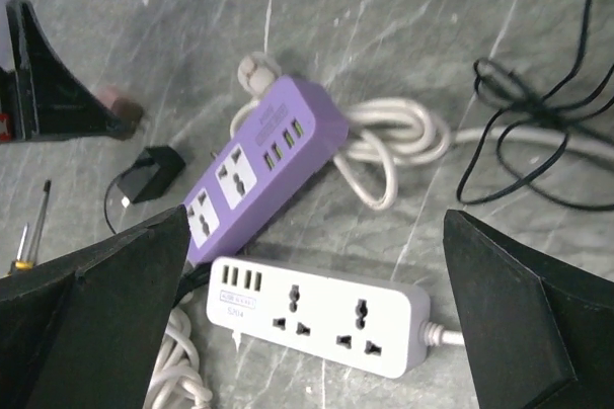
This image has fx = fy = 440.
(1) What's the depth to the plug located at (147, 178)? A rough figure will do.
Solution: Approximately 379 mm
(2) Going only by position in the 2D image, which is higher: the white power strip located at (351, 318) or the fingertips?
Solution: The fingertips
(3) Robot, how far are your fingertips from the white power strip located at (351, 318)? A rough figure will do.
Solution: Approximately 137 mm
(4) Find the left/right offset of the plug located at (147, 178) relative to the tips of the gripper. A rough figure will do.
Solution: 156 mm to the left
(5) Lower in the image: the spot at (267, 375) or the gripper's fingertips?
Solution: The spot at (267, 375)
